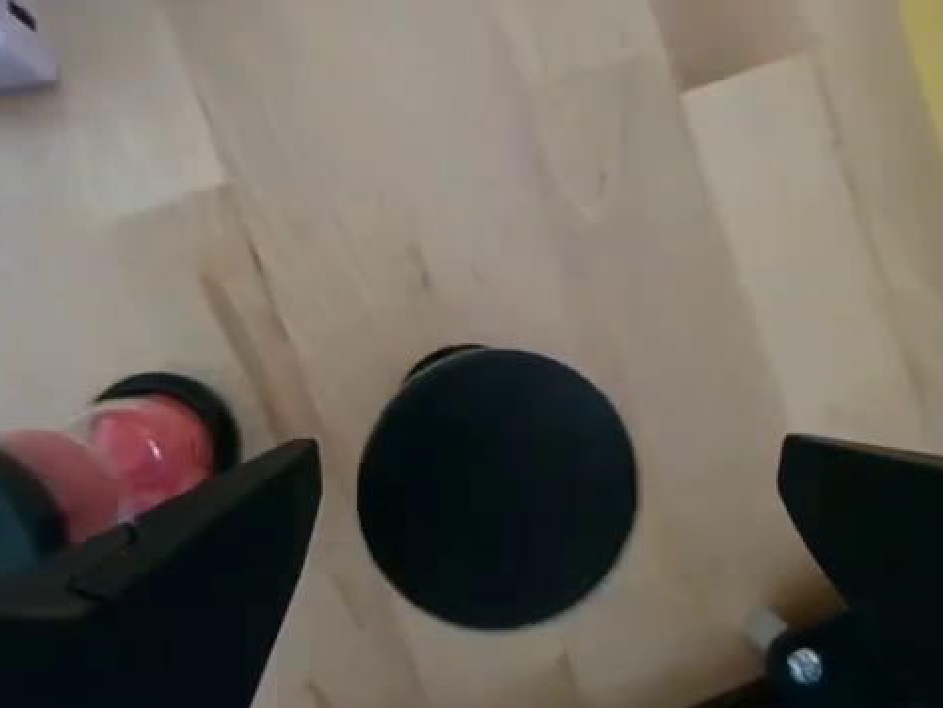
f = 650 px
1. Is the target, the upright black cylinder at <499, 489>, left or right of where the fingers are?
left
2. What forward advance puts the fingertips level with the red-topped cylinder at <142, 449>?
roughly 0.042 m
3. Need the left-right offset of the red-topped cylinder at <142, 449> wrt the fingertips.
0.096 m left
